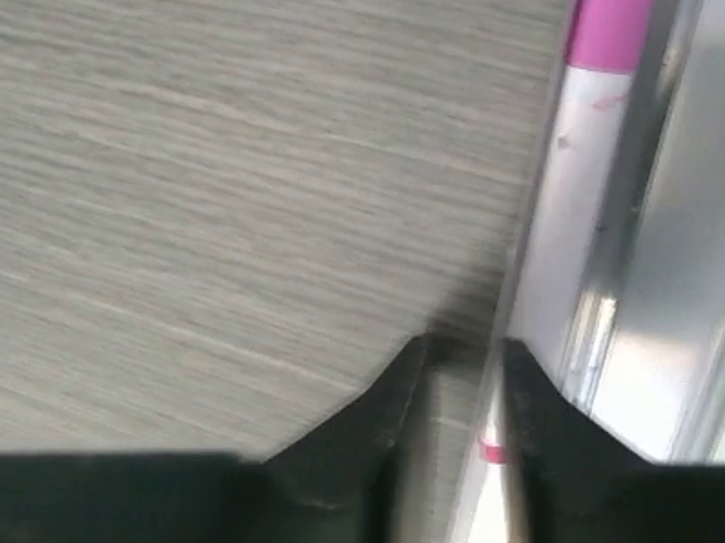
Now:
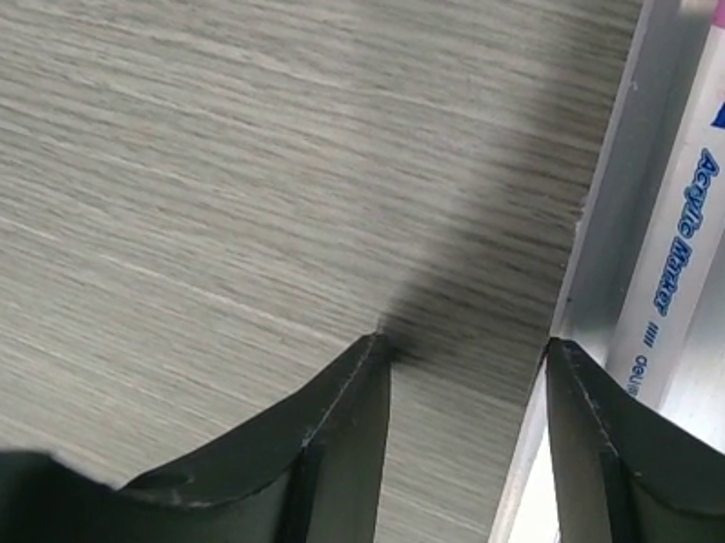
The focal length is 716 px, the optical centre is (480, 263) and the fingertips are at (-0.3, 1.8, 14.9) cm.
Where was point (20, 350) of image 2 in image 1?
out of view
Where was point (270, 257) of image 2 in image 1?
[231, 291]
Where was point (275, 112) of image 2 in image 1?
[234, 155]
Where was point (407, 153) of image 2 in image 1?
[356, 191]
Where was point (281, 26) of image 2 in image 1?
[237, 78]
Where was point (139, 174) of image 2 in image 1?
[106, 215]
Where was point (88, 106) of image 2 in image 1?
[58, 154]
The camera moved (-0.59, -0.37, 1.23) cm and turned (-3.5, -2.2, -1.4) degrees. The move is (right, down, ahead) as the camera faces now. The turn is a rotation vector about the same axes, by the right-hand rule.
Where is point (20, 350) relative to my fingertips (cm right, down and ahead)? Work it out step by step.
Match in image 1: out of view, so can't triangulate
Depth ≈ 19.8 cm
Right of the camera ≈ -12.9 cm
Down from the camera ≈ 2.4 cm
Offset = (right, down, depth) - fingertips = (-12.9, 2.4, 19.8) - (-0.3, 1.8, 14.9) = (-12.6, 0.6, 4.9) cm
Is that point where the fingertips would close? no
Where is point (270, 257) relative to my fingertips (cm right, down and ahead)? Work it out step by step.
Match in image 1: (231, 291)
Lens distortion: small
Corrected for the turn = (231, 291) rotated by (3.5, 2.2, 1.4) degrees = (261, 241)
Disparity in y = 241 - 257 = -16 px
Pixels from centre = 241 - 263 = -22 px
Depth = (focal length * move down - pixels from centre * move ahead) / disparity = (716 * (-0.37) - (-22) * 1.23) / (-16) = (-264.92 - (-27.06)) / (-16) = -237.86 / (-16) = 14.9 cm
Right of the camera = (x - centre x) * depth / focal length = (270 - 480) * 14.9 / 716 = -4.4 cm
Down from the camera = (y - centre y) * depth / focal length = (257 - 263) * 14.9 / 716 = -0.1 cm
Offset = (right, down, depth) - fingertips = (-4.4, -0.1, 14.9) - (-0.3, 1.8, 14.9) = (-4.1, -1.9, 0.0) cm
Is that point where the fingertips would close? maybe
